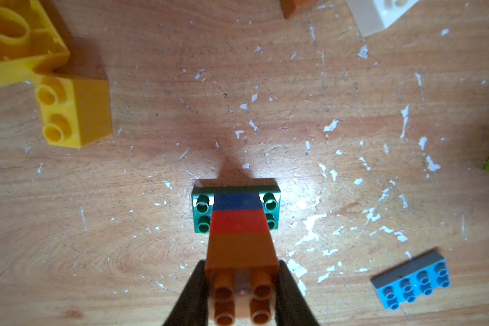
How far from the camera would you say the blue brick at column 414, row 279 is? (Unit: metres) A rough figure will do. 0.17 metres from the camera.
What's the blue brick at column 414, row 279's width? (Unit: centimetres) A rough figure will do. Looks like 3 centimetres.
